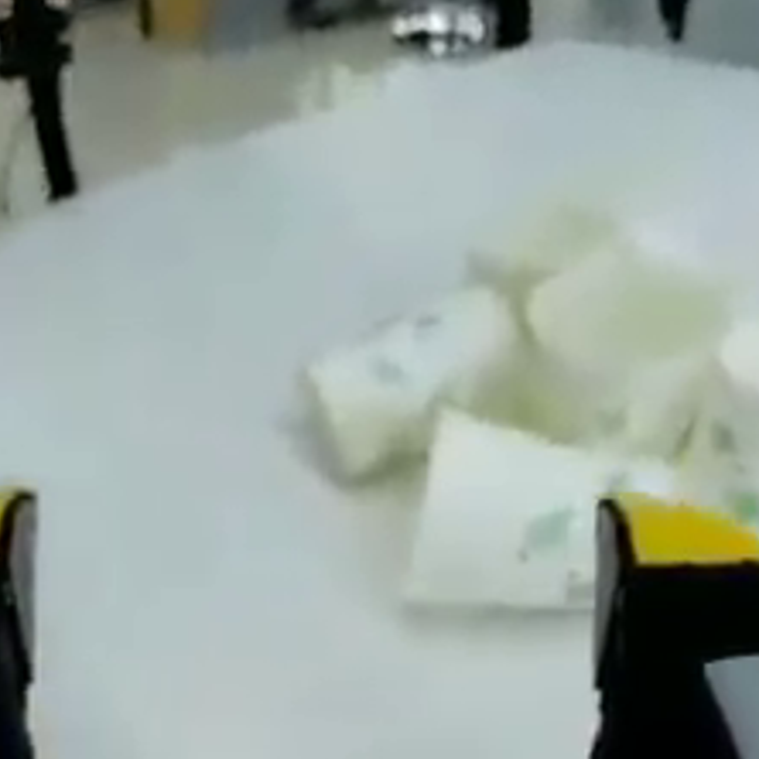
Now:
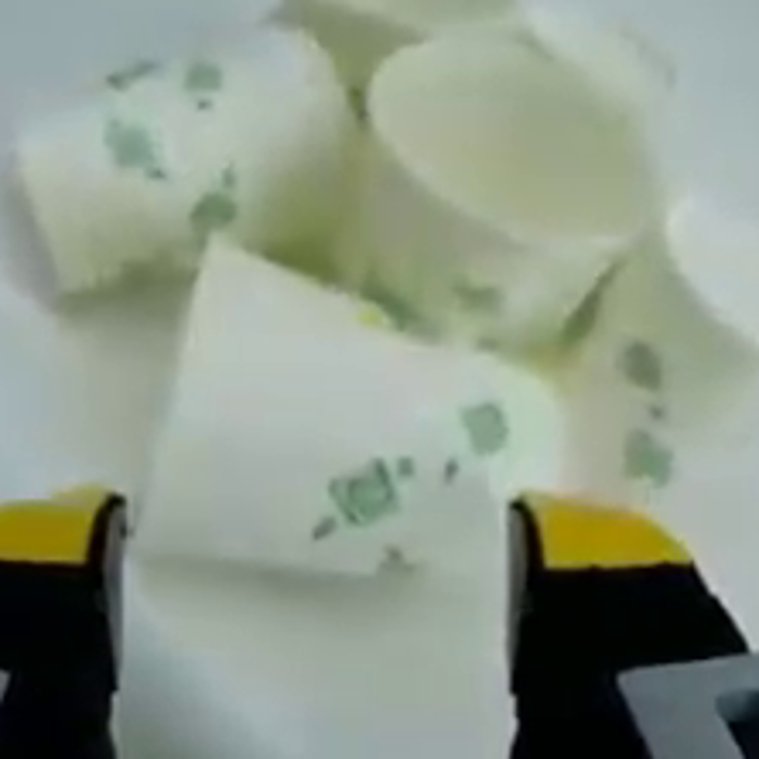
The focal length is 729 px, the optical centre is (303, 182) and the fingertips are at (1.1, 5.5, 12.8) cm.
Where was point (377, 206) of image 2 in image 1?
[541, 377]
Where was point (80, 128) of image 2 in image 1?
[353, 364]
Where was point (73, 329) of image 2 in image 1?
[354, 496]
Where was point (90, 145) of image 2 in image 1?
[362, 371]
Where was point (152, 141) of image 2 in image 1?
[400, 365]
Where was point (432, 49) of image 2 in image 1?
[566, 276]
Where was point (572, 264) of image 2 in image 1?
[666, 385]
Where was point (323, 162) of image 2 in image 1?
[507, 359]
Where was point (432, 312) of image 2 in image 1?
[586, 436]
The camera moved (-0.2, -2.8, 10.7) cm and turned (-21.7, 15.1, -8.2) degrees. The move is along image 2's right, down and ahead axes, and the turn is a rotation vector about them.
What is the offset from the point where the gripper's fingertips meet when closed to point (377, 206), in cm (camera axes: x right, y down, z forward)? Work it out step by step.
Same point in image 1: (541, 377)
Lens distortion: too large to triangulate
Estimated depth ≈ 16.1 cm
Right of the camera = (x - centre x) × depth / focal length = (377 - 303) × 16.1 / 729 = 1.6 cm
Down from the camera = (y - centre y) × depth / focal length = (206 - 182) × 16.1 / 729 = 0.5 cm
From the fingertips = (right, down, depth) - fingertips = (1.6, 0.5, 16.1) - (1.1, 5.5, 12.8) = (0.5, -5.0, 3.3) cm
Between the fingers? no
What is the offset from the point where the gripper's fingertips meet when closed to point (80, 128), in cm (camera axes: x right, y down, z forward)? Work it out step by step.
Same point in image 1: (353, 364)
Lens distortion: too large to triangulate
Estimated depth ≈ 17.7 cm
Right of the camera ≈ -5.6 cm
Down from the camera ≈ -1.4 cm
From the fingertips = (right, down, depth) - fingertips = (-5.6, -1.4, 17.7) - (1.1, 5.5, 12.8) = (-6.7, -6.9, 4.9) cm
Between the fingers? no
